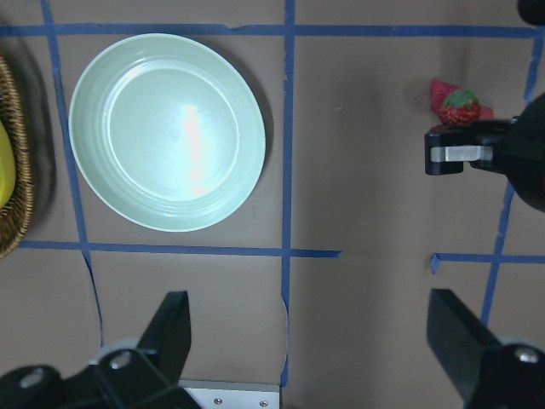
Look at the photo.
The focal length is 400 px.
Input: If this photo were rotated 90 degrees clockwise, would the strawberry @ <461, 108> end up nearer the bottom or top? Answer in JSON.
Output: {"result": "bottom"}
Input: Suppose the strawberry @ <461, 108> is slid to the left in the camera's view while the gripper stays still. Relative to the gripper, is the strawberry @ <461, 108> moving toward it or away from it? Answer in JSON.
Output: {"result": "toward it"}
